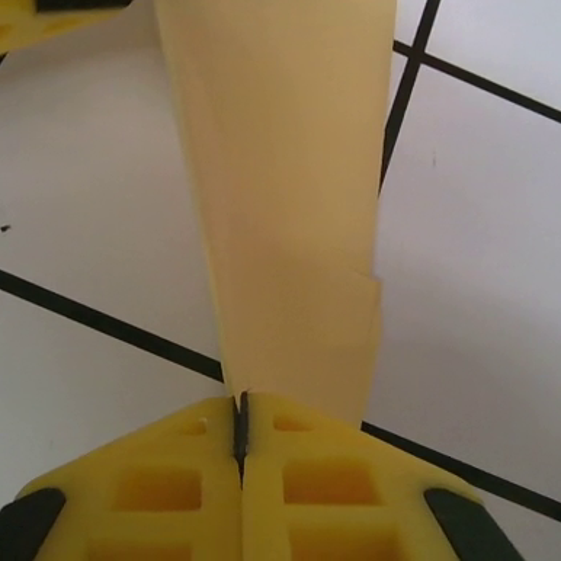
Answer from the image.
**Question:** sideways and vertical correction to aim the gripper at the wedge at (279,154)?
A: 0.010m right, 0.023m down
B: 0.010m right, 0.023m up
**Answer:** B

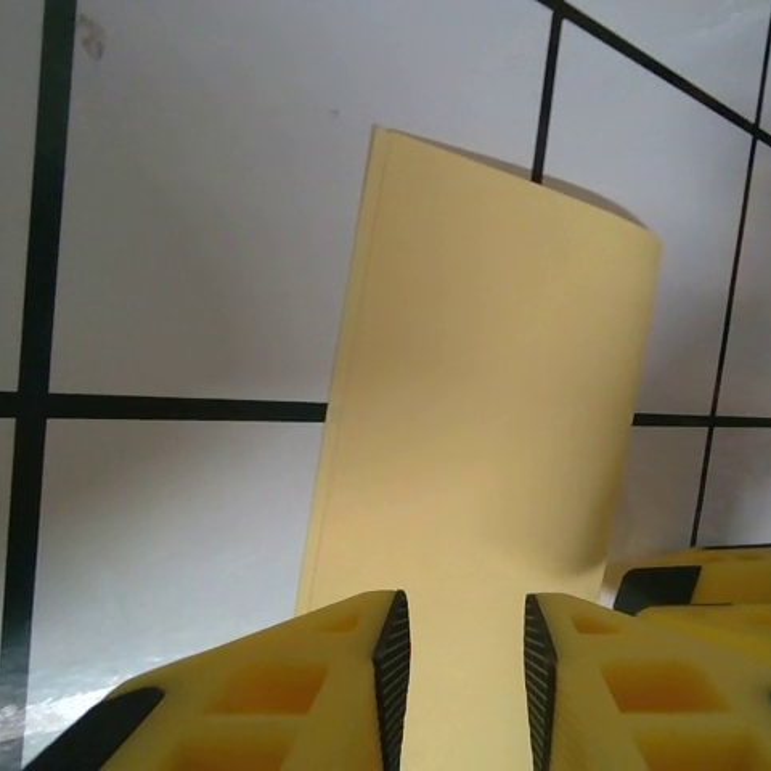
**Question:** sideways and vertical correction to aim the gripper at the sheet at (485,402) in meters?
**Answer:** 0.005m right, 0.001m up

